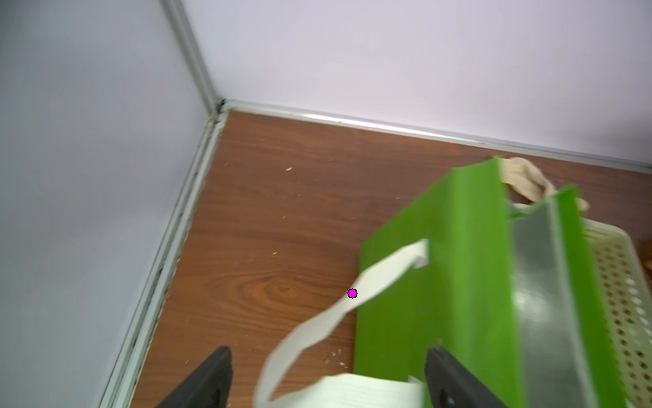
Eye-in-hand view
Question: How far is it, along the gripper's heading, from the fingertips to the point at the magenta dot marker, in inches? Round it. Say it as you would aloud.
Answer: Two inches.

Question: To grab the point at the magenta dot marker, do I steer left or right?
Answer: Right.

